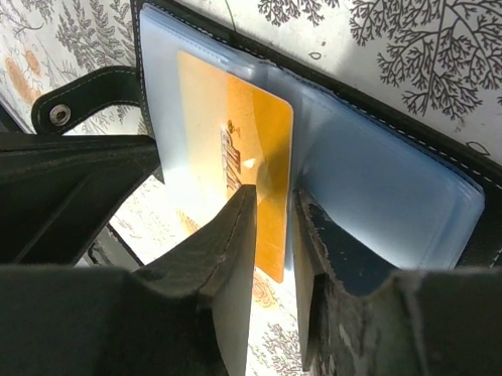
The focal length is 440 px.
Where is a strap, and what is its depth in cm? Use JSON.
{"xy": [107, 87], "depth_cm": 19.7}
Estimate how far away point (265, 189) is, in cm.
15.5
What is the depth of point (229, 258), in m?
0.085
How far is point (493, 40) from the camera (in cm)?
9.2
